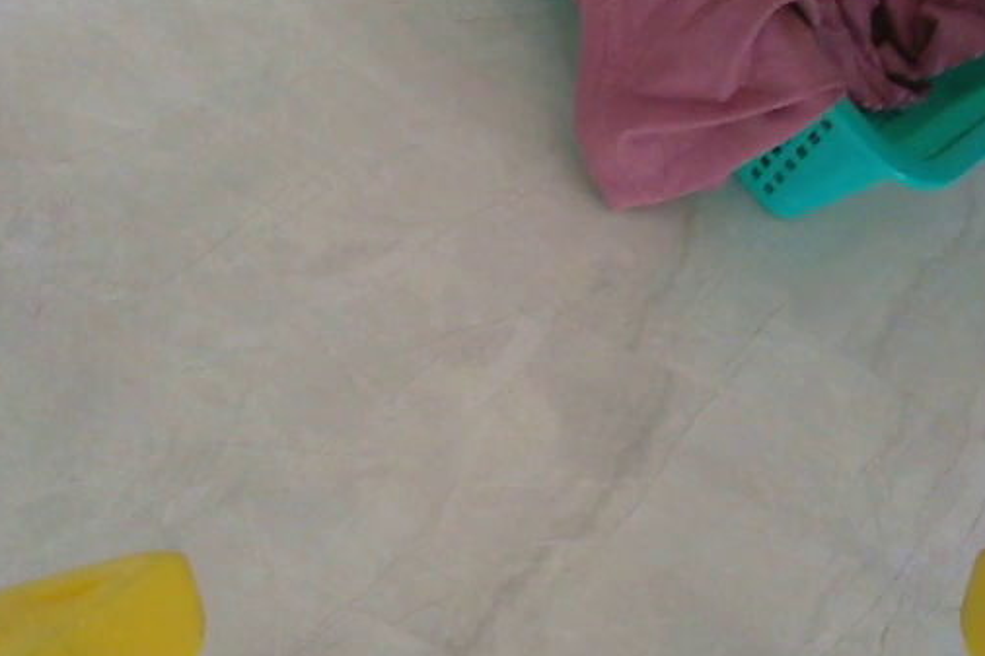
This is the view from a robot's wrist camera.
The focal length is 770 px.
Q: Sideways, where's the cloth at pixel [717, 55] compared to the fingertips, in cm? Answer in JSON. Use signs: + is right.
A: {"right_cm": 5.9}
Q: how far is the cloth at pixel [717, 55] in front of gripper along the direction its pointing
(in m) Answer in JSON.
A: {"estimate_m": 0.261}
